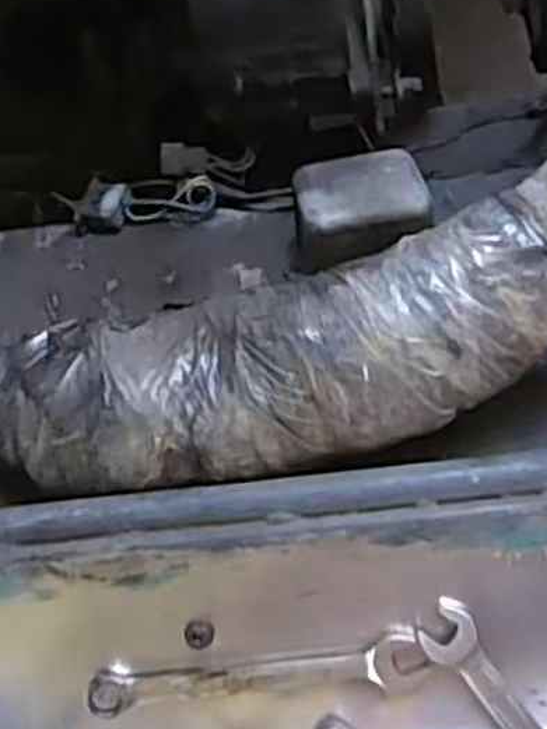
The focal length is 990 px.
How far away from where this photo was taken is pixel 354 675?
416 millimetres

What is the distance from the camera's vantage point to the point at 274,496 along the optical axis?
1.380ft

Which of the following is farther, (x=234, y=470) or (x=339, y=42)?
(x=339, y=42)

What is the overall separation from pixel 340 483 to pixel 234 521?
0.048 meters

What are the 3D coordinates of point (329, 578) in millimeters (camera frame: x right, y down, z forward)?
(24, 91, 416)

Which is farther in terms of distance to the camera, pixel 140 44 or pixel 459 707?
pixel 140 44

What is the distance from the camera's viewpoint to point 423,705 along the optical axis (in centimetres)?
42.2

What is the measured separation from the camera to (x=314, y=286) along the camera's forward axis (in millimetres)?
426

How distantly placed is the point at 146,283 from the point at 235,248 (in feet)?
0.182

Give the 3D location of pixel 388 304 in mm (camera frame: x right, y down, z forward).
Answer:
(48, -25, 406)

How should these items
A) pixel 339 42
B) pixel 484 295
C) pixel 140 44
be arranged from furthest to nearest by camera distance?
pixel 140 44
pixel 339 42
pixel 484 295

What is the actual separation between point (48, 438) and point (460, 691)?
8.23 inches

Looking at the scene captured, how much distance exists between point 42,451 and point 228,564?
0.096 metres

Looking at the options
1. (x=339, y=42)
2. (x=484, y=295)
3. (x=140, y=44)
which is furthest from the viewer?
(x=140, y=44)

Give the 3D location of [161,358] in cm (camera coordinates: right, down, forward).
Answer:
(-4.8, -0.2, 42.9)

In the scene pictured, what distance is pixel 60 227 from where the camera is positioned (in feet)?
2.018

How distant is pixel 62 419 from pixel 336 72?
308 mm

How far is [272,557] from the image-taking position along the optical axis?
418 millimetres

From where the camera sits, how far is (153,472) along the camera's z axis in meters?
0.423

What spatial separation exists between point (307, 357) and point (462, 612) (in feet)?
0.421

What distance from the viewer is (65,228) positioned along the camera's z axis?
2.007 ft

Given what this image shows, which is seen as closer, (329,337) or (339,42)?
(329,337)

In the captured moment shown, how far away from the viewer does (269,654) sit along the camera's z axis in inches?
16.63
